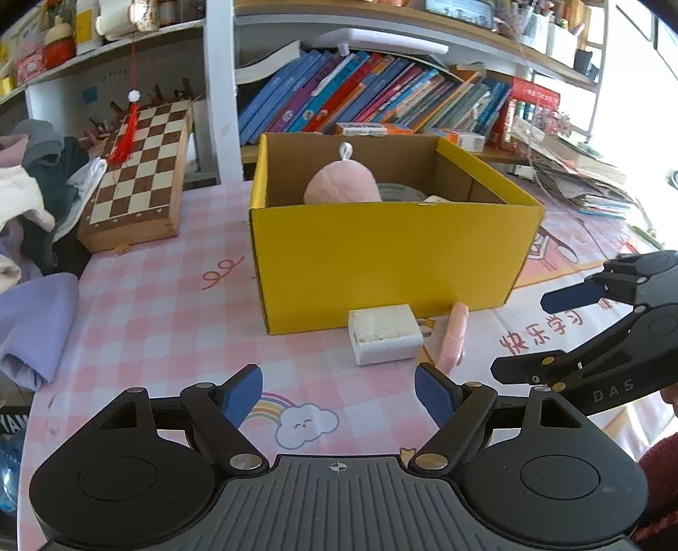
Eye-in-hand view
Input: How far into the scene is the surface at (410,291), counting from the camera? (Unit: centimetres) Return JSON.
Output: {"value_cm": 25.6}
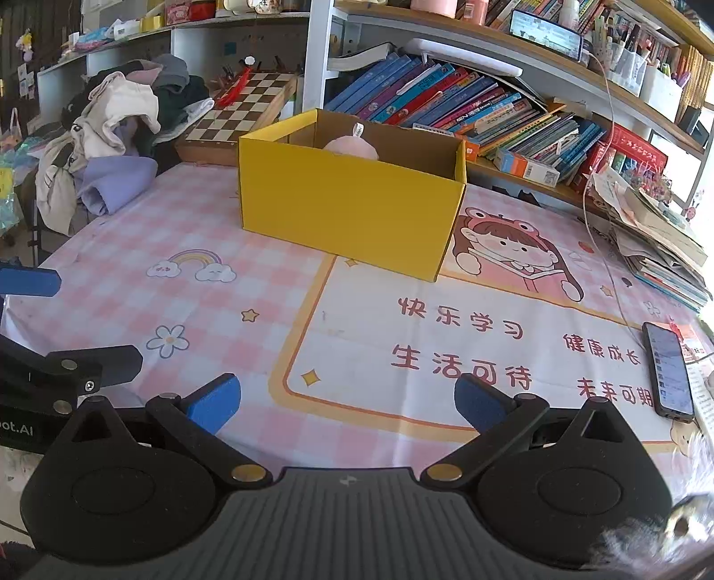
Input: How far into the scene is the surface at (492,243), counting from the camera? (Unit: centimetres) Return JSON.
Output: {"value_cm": 44.5}
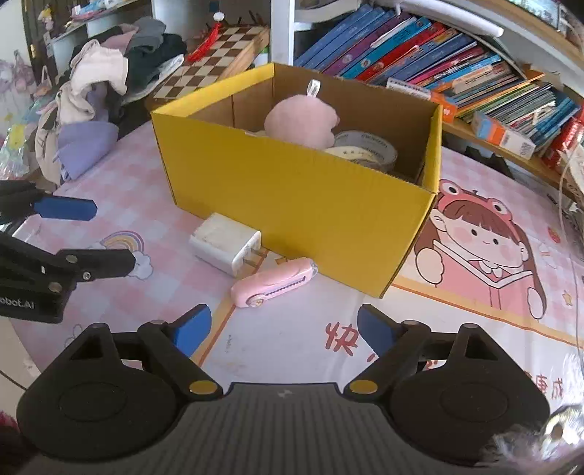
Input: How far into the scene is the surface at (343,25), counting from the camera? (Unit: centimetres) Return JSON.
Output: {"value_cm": 41.3}
